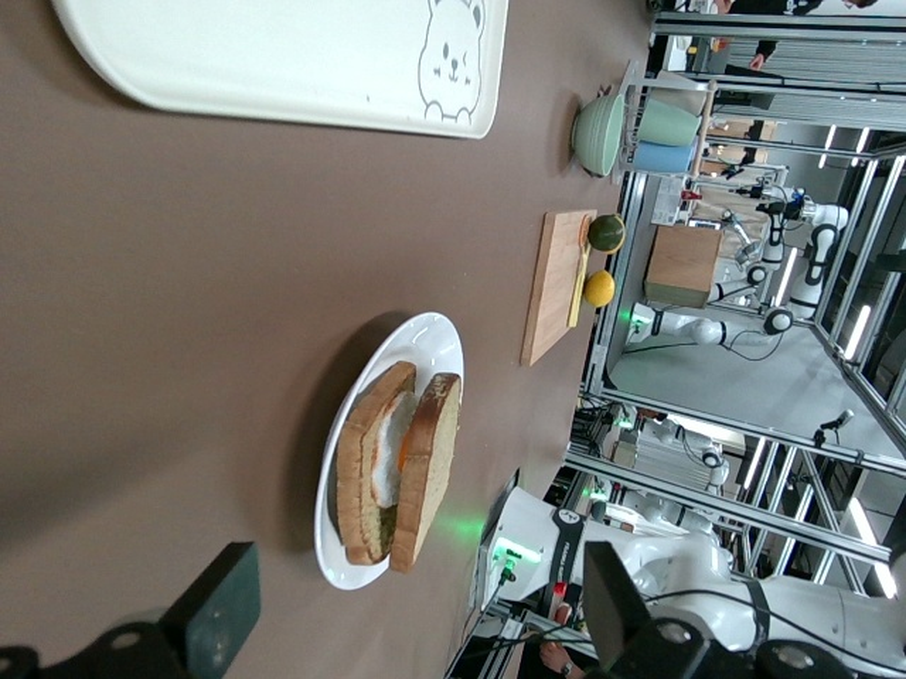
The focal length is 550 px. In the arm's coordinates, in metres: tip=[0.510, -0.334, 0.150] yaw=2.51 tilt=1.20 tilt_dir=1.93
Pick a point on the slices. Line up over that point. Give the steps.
Slices: at (398, 460)
Where the gripper would land: (85, 414)
Offset right in the image: about 0.151 m
Offset up in the image: about -0.159 m
Image right, in the arm's axes = (cos(yaw), sin(yaw)) = (cos(2.51), sin(2.51)) = (-0.807, 0.590)
Image up, in the arm's axes = (-sin(yaw), cos(yaw)) = (-0.590, -0.807)
Move = offset right * image right + offset up * image up = 0.151 * (-0.807, 0.590) + (-0.159) * (-0.590, -0.807) = (-0.028, 0.217) m
New position = tip + move = (0.510, -0.334) + (-0.028, 0.217) = (0.482, -0.117) m
Length of the move = sqrt((-0.028)^2 + 0.217^2) = 0.219 m
Lined up already (within 0.02 m)? 0.219 >= 0.02, so no
